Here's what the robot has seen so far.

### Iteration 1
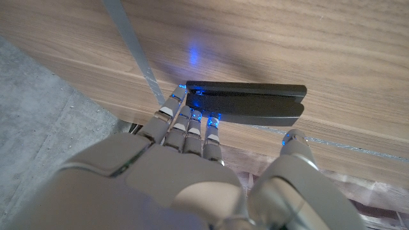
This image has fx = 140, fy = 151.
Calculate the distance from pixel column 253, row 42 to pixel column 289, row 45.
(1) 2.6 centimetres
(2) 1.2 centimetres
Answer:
(1) 2.6 centimetres
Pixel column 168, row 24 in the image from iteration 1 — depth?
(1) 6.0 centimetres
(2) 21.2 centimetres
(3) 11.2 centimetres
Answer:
(3) 11.2 centimetres

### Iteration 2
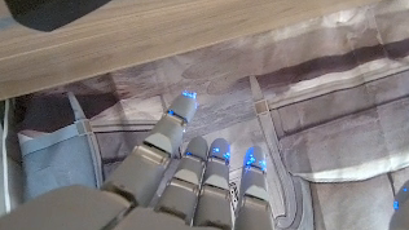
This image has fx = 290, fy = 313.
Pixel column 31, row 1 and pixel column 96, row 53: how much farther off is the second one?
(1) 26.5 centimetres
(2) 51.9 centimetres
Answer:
(1) 26.5 centimetres
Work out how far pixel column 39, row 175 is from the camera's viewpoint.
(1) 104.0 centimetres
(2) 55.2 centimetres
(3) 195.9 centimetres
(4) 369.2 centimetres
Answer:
(2) 55.2 centimetres
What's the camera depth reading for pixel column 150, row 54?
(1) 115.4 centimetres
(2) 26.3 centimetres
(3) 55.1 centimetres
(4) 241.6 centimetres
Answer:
(3) 55.1 centimetres
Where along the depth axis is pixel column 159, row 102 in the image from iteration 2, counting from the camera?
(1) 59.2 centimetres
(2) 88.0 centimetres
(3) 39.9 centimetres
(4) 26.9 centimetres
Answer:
(1) 59.2 centimetres
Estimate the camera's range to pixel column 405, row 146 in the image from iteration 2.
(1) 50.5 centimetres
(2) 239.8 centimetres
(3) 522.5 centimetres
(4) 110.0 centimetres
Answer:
(1) 50.5 centimetres
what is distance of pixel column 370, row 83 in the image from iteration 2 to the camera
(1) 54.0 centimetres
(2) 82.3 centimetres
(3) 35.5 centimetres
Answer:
(1) 54.0 centimetres
